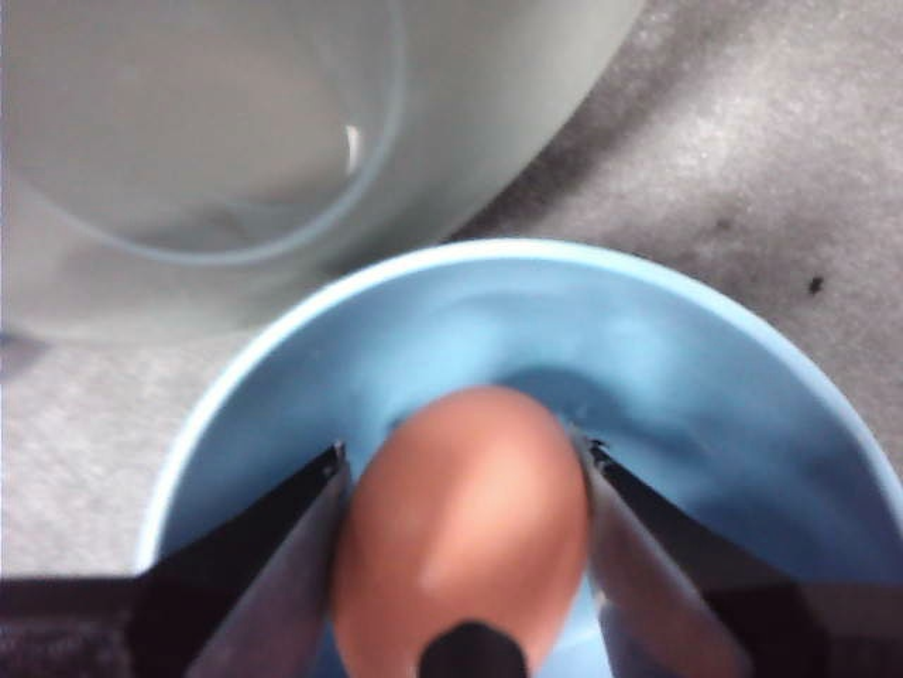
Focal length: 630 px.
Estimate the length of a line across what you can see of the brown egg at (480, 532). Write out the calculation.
Actual size ≈ 4.2 cm
Opposite edges: (342, 532), (587, 532)
Apparent size = 587 - 342 = 245 px
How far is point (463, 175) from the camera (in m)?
0.14
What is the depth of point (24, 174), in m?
0.15
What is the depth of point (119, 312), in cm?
16.4
